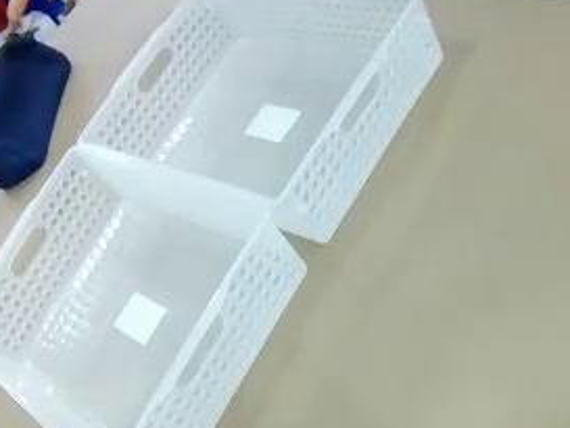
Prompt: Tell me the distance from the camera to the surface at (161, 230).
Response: 0.69 m

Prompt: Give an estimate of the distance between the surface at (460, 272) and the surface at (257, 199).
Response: 0.15 m

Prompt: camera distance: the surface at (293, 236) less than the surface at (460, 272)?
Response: no

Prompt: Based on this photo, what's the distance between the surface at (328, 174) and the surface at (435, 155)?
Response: 0.08 m

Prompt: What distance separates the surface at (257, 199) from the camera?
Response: 0.53 m

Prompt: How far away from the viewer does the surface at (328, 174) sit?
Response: 0.54 m

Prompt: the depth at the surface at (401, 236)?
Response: 0.54 m

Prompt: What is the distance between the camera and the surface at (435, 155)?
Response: 0.56 m

